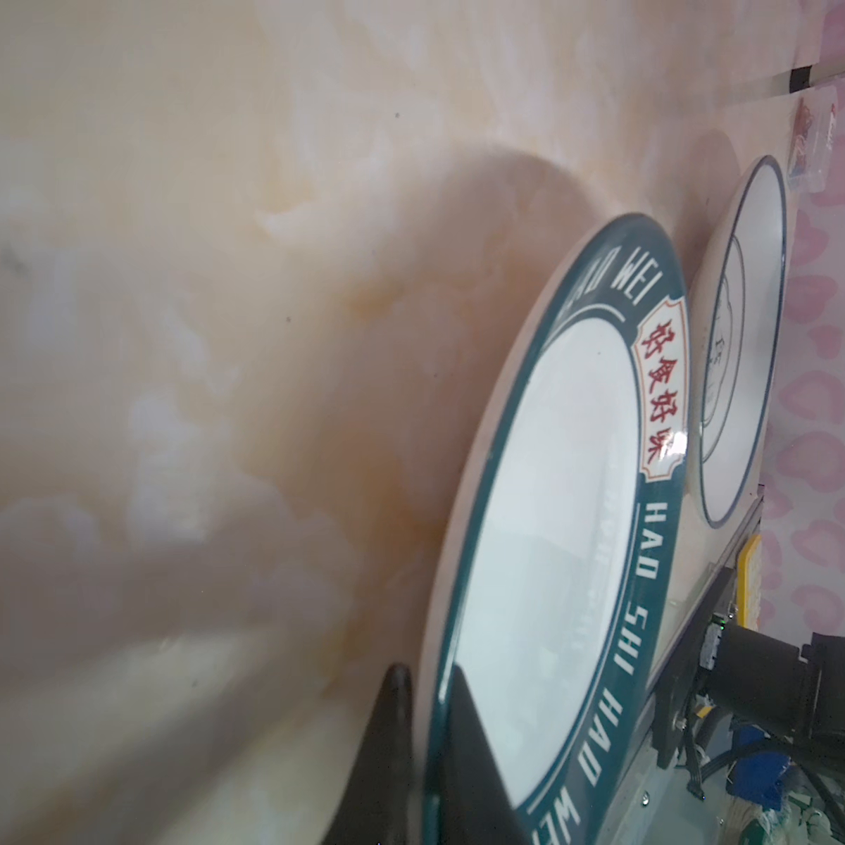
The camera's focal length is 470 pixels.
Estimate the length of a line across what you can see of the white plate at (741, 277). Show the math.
Actual size: about 18.3 cm
Edges: (711, 524), (750, 168)
Size in the image = sqrt((750 - 711)^2 + (524 - 168)^2) = 358 px
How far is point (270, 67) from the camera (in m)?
0.08
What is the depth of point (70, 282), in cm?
6.2
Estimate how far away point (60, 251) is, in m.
0.06
